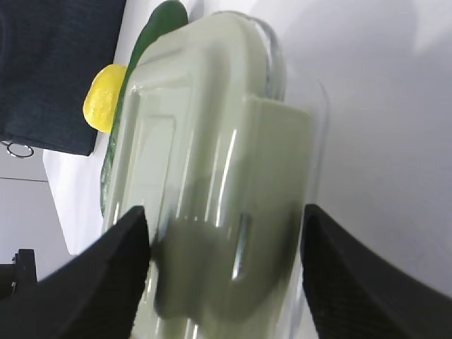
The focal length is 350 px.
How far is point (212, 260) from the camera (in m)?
0.093
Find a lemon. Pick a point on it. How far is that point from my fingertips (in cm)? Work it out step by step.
Where the fingertips would meet: pixel (224, 229), depth ~ 12.1 cm
Lemon: pixel (101, 102), depth ~ 29.7 cm
Forward = object depth - fingertip depth = 29.7 - 12.1 = 17.6 cm
Right of the fingertips ~ -10.7 cm
Down from the fingertips ~ -7.2 cm
Total distance = sqrt(forward**2 + right**2 + down**2) = sqrt(17.6**2 + (-10.7)**2 + (-7.2)**2) = 21.8 cm
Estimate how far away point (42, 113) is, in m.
0.381
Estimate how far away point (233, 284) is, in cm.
9.2
